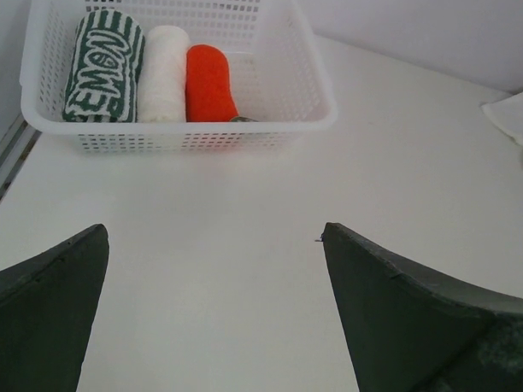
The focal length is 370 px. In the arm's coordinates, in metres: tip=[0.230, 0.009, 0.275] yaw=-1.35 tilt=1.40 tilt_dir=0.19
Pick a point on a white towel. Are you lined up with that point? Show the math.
White towel: at (161, 88)
Spot straight below the gripper: (172, 331)
Offset right in the image: about -0.034 m
Offset up in the image: about 0.264 m
Image right, in the arm's axes = (cos(yaw), sin(yaw)) = (cos(-1.35), sin(-1.35)) = (0.219, -0.976)
Image up, in the arm's axes = (-sin(yaw), cos(yaw)) = (0.976, 0.219)
Move = offset right * image right + offset up * image up = -0.034 * (0.219, -0.976) + 0.264 * (0.976, 0.219) = (0.250, 0.091) m
Target = tip + move = (0.230, 0.009) + (0.250, 0.091) = (0.480, 0.100) m
Distance to move = sqrt(0.250^2 + 0.091^2) = 0.266 m
Lined up (within 0.02 m)? 0.266 >= 0.02, so no
